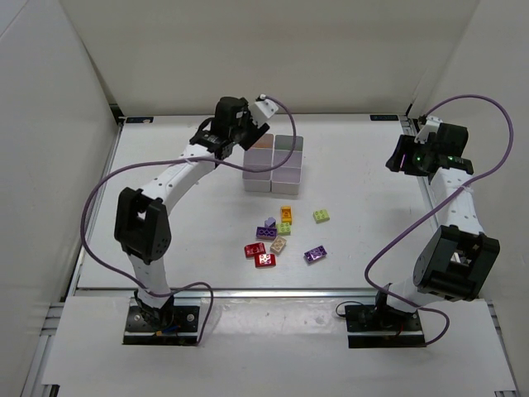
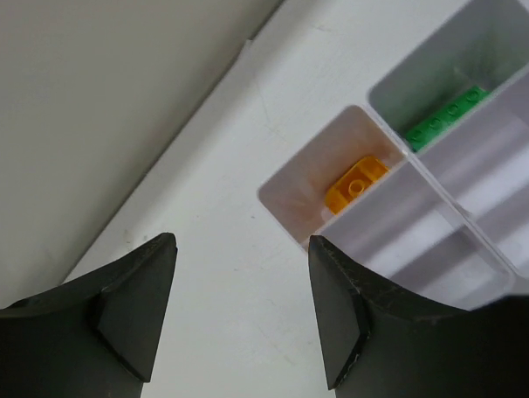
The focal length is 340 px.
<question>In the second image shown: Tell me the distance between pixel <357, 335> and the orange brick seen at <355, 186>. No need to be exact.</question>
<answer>About 23 centimeters apart.</answer>
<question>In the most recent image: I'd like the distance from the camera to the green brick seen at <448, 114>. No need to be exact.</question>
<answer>Approximately 28 centimeters.</answer>
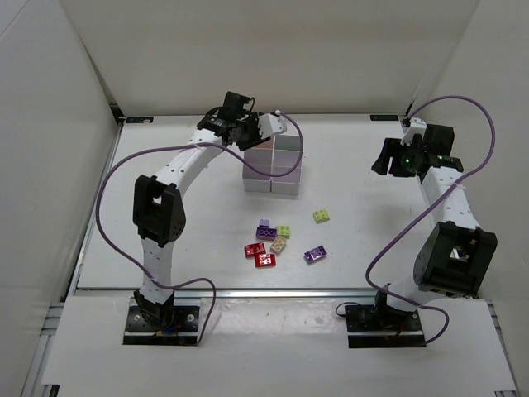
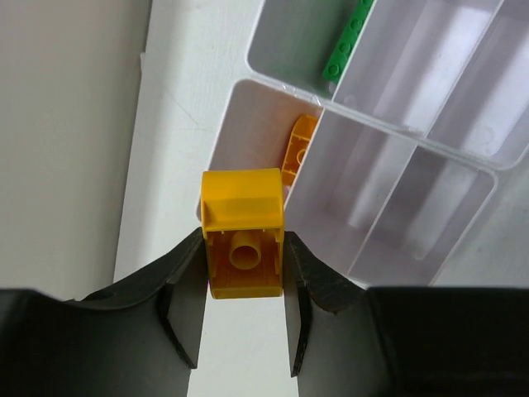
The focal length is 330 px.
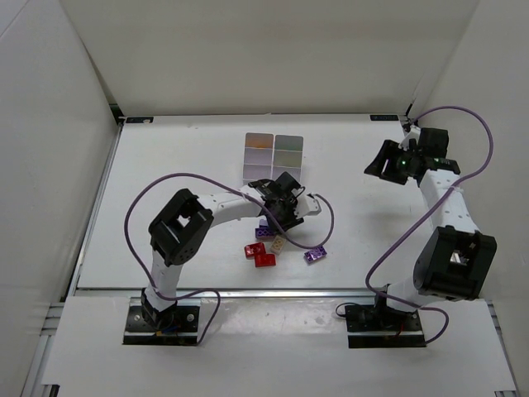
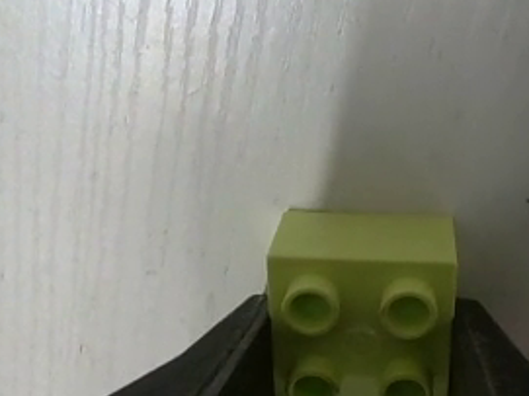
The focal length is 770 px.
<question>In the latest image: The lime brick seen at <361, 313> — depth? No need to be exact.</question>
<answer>Depth: 13 centimeters.</answer>
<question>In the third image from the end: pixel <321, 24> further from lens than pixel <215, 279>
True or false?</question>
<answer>true</answer>
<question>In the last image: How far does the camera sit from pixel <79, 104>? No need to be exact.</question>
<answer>It's 15 centimeters away.</answer>
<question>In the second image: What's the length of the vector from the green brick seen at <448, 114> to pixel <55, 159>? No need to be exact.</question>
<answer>Roughly 42 centimeters.</answer>
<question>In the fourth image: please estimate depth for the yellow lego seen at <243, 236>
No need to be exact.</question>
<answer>That's 13 centimeters.</answer>
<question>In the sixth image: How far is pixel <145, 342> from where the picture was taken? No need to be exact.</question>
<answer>About 16 centimeters from the camera.</answer>
